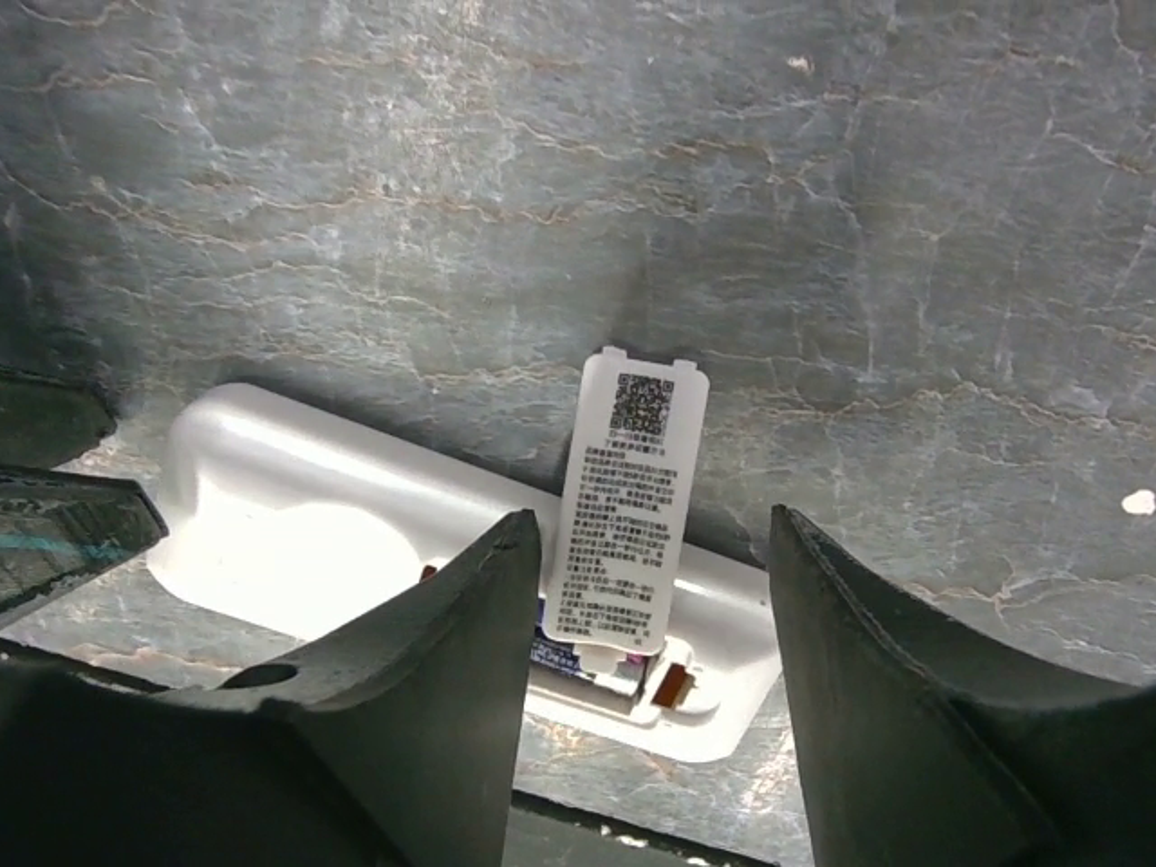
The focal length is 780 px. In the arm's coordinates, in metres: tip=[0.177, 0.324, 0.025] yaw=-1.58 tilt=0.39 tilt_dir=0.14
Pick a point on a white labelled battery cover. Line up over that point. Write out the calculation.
White labelled battery cover: at (640, 414)
Going straight down, the gripper lands at: (653, 525)
Error right in the picture ≈ -0.003 m
Error up in the picture ≈ 0.020 m
Picture right, in the arm's axes = (cos(yaw), sin(yaw)) = (cos(-1.58), sin(-1.58)) = (-0.009, -1.000)
Picture up, in the arm's axes = (-sin(yaw), cos(yaw)) = (1.000, -0.009)
Move = error right · picture right + error up · picture up = -0.003 · (-0.009, -1.000) + 0.020 · (1.000, -0.009) = (0.020, 0.003) m
New position = tip + move = (0.177, 0.324) + (0.020, 0.003) = (0.197, 0.327) m
Distance to move = √(0.020² + 0.003²) = 0.02022 m
Already lined up (within 0.02 m)? 0.02022 ≥ 0.02, so no
